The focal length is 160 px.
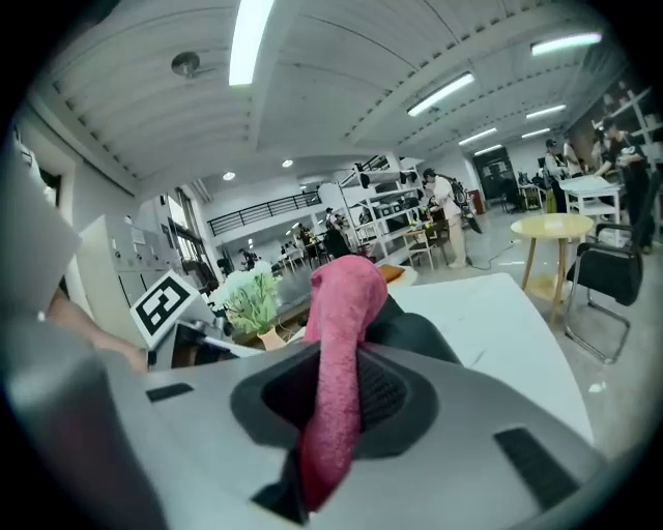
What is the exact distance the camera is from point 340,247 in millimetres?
2638

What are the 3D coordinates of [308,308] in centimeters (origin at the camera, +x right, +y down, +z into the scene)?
(-40.5, 64.8, 213.6)

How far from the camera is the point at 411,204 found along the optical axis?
128.85 inches

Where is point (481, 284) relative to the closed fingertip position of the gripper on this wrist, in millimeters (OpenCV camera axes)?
(465, 14, 285)

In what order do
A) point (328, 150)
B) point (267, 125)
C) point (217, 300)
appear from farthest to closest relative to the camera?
point (328, 150), point (267, 125), point (217, 300)

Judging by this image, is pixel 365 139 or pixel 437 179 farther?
pixel 365 139

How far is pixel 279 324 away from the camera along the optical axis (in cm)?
198.9

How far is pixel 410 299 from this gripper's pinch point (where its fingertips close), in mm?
474

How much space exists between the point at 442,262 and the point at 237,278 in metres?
2.92

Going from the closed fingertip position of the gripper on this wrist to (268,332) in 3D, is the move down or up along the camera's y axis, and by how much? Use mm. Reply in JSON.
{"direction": "down", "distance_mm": 114}

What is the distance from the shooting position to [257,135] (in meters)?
1.63

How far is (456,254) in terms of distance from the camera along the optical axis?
2.00 meters

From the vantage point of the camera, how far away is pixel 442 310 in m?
0.38

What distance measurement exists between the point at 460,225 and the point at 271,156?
312.6 centimetres

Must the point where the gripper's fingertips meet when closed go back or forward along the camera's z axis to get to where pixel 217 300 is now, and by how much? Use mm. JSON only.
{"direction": "forward", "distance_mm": 202}

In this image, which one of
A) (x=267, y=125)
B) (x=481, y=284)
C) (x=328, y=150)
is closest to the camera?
(x=481, y=284)

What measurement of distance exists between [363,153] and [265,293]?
3950 mm

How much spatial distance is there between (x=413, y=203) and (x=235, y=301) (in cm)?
389.8

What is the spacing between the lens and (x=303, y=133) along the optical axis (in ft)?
7.42

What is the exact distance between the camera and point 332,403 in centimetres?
7.9

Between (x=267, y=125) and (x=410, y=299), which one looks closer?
(x=410, y=299)

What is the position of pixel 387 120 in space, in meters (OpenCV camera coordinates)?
(1.056, -2.962, 2.492)

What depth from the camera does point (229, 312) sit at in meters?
0.32

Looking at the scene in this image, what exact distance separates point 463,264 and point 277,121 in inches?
136.82

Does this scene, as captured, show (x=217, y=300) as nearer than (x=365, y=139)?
Yes

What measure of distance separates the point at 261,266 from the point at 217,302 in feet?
0.45

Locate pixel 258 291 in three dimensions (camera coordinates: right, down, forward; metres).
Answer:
(-0.190, 0.069, 0.352)
